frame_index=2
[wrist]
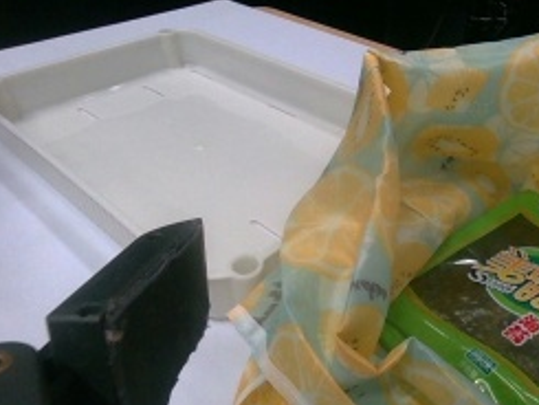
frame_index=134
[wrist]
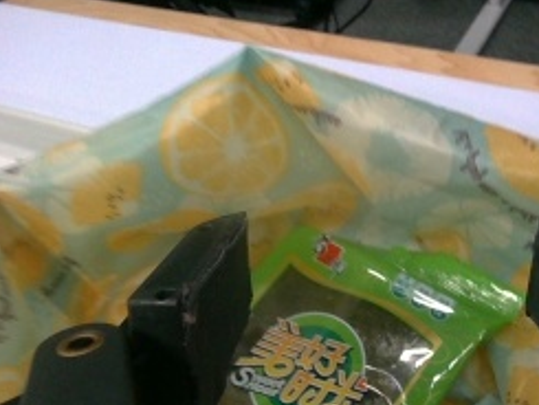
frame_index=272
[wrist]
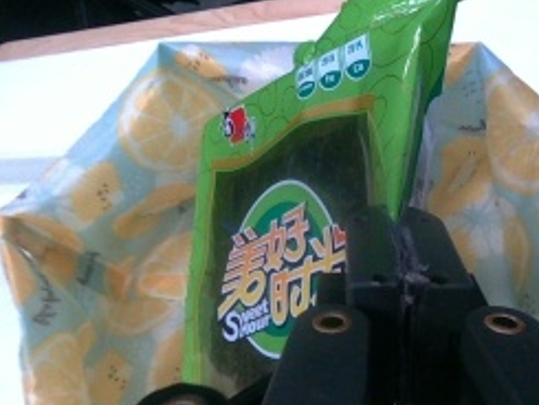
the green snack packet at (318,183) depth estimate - 14.1cm
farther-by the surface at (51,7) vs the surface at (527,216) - 133.0cm
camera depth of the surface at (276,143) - 16.8cm
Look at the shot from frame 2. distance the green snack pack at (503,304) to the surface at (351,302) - 11.6cm
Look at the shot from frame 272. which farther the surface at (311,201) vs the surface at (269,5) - The surface at (269,5)
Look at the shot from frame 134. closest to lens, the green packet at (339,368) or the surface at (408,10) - The green packet at (339,368)
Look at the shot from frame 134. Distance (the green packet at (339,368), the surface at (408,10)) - 165.2cm
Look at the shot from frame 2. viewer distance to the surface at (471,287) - 22.4cm
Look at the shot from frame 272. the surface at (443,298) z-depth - 7.3cm
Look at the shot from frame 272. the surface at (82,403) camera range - 19.2cm
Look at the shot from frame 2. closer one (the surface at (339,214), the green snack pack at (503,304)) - The surface at (339,214)
